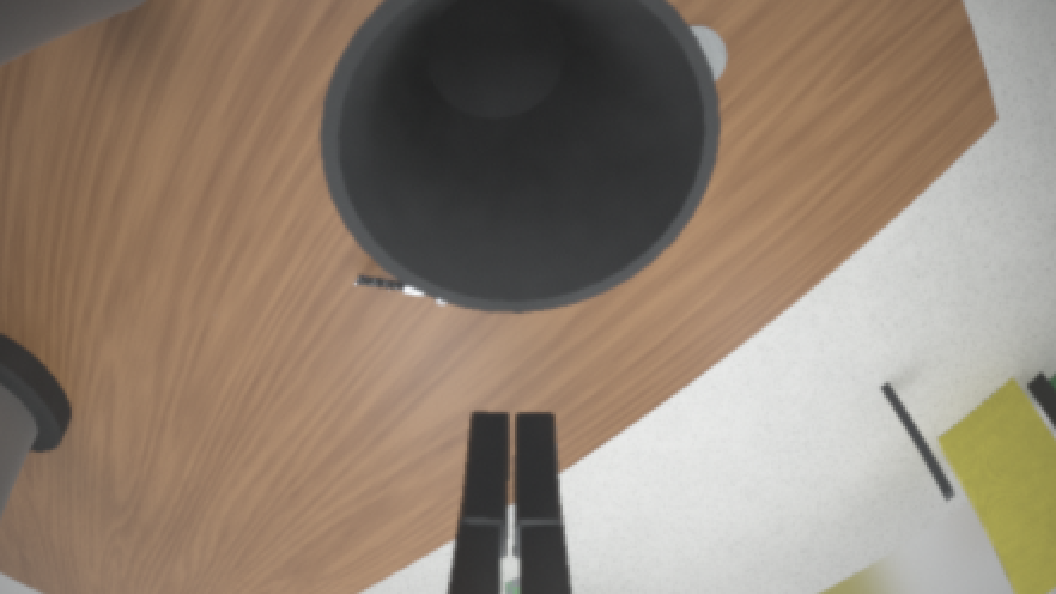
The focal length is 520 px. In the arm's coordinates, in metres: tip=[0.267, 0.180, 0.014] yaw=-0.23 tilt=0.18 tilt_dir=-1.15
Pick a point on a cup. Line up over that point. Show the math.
Cup: pixel (520, 130)
Going straight down, the gripper lands at: (485, 203)
Error right in the picture ~ 0.010 m
Error up in the picture ~ 0.032 m
Picture right, in the arm's axes = (cos(yaw), sin(yaw)) = (cos(-0.23), sin(-0.23)) = (0.974, -0.228)
Picture up, in the arm's axes = (-sin(yaw), cos(yaw)) = (0.228, 0.974)
Move = error right * picture right + error up * picture up = 0.010 * (0.974, -0.228) + 0.032 * (0.228, 0.974) = (0.017, 0.029) m
New position = tip + move = (0.267, 0.180) + (0.017, 0.029) = (0.284, 0.209) m
Distance to move = sqrt(0.017**2 + 0.029**2) = 0.034 m
Lined up already (within 0.02 m)? 0.034 >= 0.02, so no
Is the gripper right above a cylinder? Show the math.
Cylinder: pixel (58, 8)
Going straight down, the gripper lands at: (485, 203)
Error right in the picture ~ -0.099 m
Error up in the picture ~ 0.094 m
Picture right, in the arm's axes = (cos(yaw), sin(yaw)) = (cos(-0.23), sin(-0.23)) = (0.974, -0.228)
Picture up, in the arm's axes = (-sin(yaw), cos(yaw)) = (0.228, 0.974)
Move = error right * picture right + error up * picture up = -0.099 * (0.974, -0.228) + 0.094 * (0.228, 0.974) = (-0.075, 0.114) m
New position = tip + move = (0.267, 0.180) + (-0.075, 0.114) = (0.192, 0.294) m
Distance to move = sqrt((-0.075)**2 + 0.114**2) = 0.136 m
Lined up (within 0.02 m)? 0.136 >= 0.02, so no
